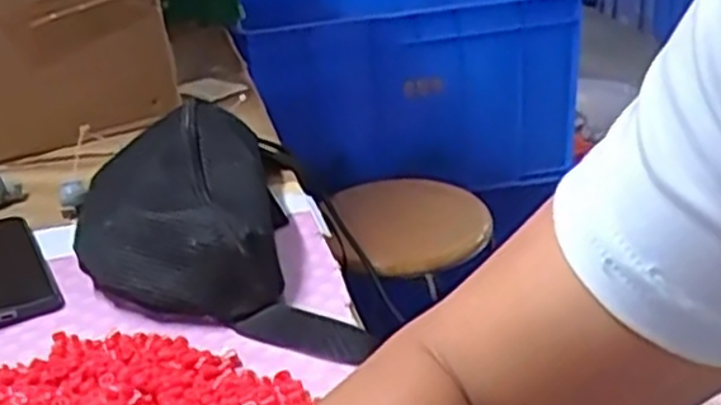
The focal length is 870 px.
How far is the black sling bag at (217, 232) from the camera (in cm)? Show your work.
Edge pixels: (77, 258), (374, 337)
Physical size ~ 22.7 cm
Apparent size = sqrt((374 - 77)**2 + (337 - 258)**2) = 307 px
Distance = focal length * physical size / apparent size = 870 * 22.7 / 307 = 64.3 cm
